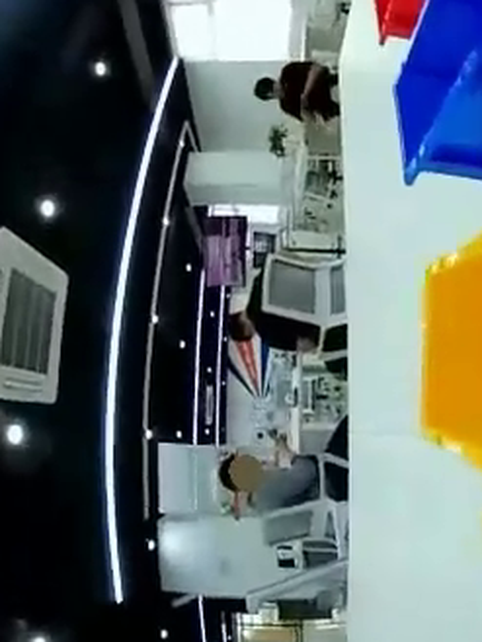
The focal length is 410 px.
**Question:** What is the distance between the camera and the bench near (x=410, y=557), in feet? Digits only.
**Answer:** 1.4

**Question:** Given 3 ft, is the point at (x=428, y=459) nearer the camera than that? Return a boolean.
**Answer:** true

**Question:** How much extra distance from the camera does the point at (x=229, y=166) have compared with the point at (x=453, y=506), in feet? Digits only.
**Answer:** 17.2

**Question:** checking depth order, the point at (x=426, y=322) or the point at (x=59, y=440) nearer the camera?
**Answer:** point at (x=426, y=322)

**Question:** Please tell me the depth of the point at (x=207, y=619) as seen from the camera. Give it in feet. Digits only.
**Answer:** 12.7

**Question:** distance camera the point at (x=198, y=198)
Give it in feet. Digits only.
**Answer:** 18.6

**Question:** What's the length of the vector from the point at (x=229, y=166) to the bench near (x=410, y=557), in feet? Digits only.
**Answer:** 18.8

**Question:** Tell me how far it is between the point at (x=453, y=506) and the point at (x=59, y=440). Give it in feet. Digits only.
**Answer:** 10.4

